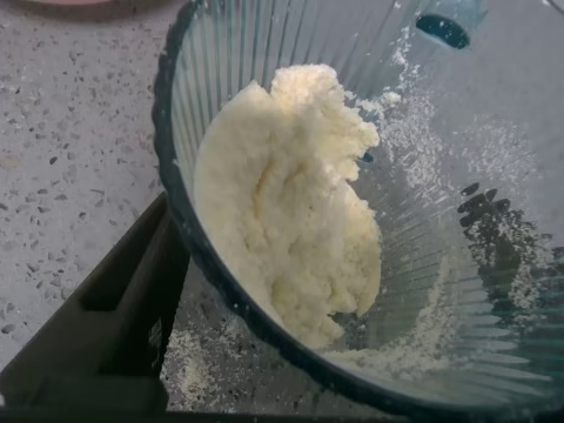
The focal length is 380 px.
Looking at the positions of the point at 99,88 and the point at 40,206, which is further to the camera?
the point at 99,88

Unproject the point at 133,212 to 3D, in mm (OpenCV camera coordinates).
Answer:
(-58, 0, 153)

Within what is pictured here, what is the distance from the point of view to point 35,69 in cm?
16.6

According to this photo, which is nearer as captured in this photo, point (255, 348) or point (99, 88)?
point (255, 348)

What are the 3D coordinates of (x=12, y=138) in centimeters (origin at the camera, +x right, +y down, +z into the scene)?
(-10.6, -2.9, 15.4)

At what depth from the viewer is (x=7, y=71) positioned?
0.535ft

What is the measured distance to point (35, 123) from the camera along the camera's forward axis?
0.158 meters

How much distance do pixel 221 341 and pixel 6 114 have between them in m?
0.124

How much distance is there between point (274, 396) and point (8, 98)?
158mm

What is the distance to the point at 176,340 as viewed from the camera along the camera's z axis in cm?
14.0

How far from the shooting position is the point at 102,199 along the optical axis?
6.01 inches

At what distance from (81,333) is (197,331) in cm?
7.3

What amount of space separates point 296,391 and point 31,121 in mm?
149

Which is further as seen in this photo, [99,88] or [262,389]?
[99,88]

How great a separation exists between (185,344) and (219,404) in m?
0.024

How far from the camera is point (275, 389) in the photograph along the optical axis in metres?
0.140

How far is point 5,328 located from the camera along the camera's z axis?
13.2 cm

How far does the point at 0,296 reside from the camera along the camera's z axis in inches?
5.29

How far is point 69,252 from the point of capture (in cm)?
14.4

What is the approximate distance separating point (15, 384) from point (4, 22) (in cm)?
17.1

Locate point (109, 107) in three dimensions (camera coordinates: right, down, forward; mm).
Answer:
(-73, -44, 166)
